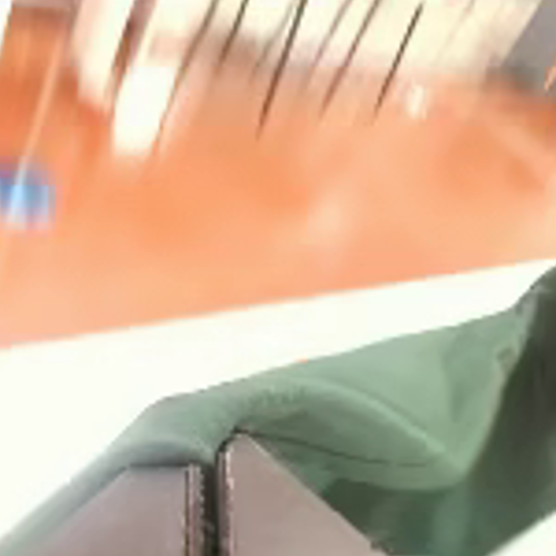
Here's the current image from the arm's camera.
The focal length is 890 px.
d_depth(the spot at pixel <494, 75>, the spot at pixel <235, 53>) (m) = 0.87
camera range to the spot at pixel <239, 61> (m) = 2.60
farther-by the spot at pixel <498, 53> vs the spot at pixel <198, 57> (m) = 0.91
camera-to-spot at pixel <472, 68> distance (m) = 3.36
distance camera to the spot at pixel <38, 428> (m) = 0.95
